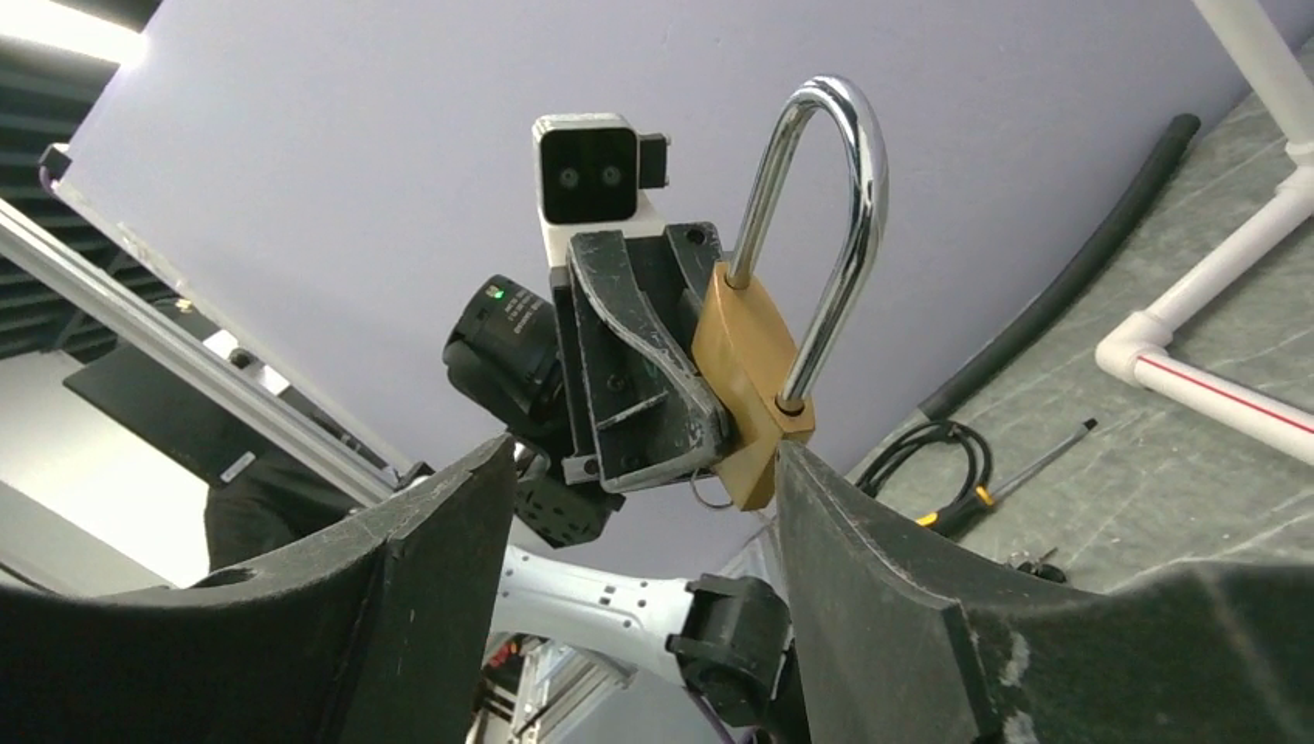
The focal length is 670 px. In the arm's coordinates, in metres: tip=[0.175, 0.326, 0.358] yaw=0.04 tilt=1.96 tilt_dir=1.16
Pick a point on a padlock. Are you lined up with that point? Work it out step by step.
Padlock: pixel (760, 372)
Where the gripper would land, going straight down: below the image
Error right in the image ~ 0.026 m
Error up in the image ~ 0.045 m
Image right, in the arm's axes = (cos(yaw), sin(yaw)) = (cos(0.04), sin(0.04)) = (0.999, 0.040)
Image up, in the arm's axes = (-sin(yaw), cos(yaw)) = (-0.040, 0.999)
Move = error right * image right + error up * image up = 0.026 * (0.999, 0.040) + 0.045 * (-0.040, 0.999) = (0.024, 0.046) m
Goal = tip + move = (0.175, 0.326) + (0.024, 0.046) = (0.199, 0.372) m
Length of the move = sqrt(0.024**2 + 0.046**2) = 0.052 m
Lined up (within 0.02 m)? 0.052 >= 0.02, so no
